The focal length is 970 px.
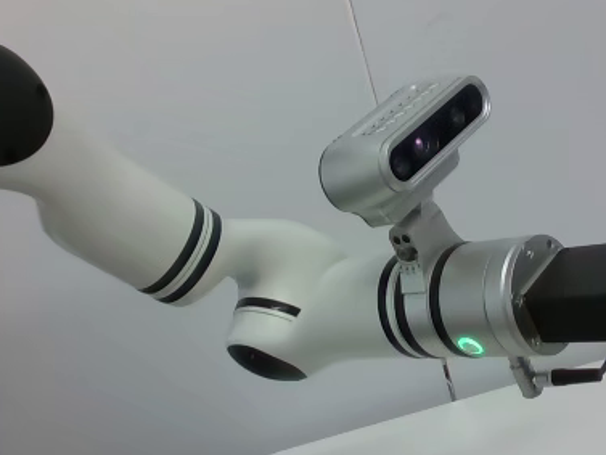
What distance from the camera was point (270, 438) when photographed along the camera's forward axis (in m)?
0.85

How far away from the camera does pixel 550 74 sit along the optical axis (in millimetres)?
809

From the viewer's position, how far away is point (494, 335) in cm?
48.3

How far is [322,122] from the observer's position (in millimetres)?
813

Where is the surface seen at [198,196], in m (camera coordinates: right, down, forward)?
(-0.087, -0.025, 0.820)

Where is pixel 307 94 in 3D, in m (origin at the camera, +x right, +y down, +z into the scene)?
(0.004, -0.110, 0.810)

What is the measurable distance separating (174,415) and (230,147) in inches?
9.39

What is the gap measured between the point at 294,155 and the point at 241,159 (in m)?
0.04

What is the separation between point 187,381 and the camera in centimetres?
84.7

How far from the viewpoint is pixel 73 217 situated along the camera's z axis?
0.54 m

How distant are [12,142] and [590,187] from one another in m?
0.51

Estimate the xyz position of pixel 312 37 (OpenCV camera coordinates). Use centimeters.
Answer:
(0.8, -15.5, 80.5)

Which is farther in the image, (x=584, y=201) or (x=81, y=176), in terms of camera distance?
(x=584, y=201)

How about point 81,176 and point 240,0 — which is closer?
point 81,176

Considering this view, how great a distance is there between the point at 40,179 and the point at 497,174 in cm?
42.6

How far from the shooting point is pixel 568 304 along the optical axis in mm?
450

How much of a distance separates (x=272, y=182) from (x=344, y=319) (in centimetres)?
28.0

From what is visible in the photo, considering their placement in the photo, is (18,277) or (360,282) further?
(18,277)

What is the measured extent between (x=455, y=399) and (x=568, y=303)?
16.55 inches

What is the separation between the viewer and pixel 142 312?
0.84 meters

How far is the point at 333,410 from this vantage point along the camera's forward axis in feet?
2.79
